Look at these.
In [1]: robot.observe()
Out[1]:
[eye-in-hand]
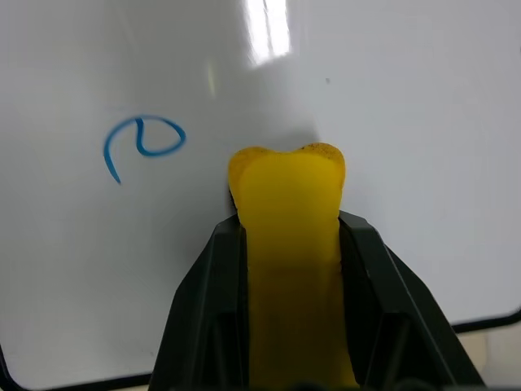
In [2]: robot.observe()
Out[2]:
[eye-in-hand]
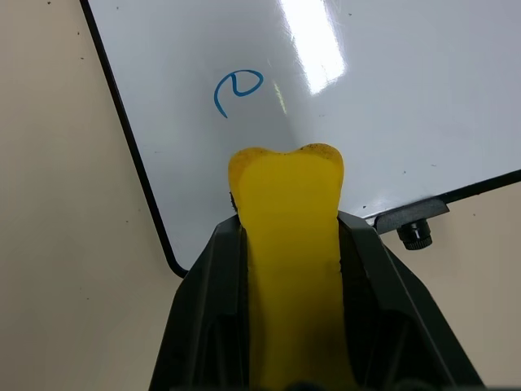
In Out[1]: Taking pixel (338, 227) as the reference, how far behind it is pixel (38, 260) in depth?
roughly 2.6 centimetres
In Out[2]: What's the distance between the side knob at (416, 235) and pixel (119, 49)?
roughly 18.1 centimetres
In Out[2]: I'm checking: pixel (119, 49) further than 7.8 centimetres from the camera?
yes
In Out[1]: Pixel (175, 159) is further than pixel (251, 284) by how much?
roughly 3.0 centimetres
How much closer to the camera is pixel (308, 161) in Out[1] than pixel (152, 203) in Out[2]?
9.5 centimetres
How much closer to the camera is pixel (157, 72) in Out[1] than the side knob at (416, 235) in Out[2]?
5.1 centimetres
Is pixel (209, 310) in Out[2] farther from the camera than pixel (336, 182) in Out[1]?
no
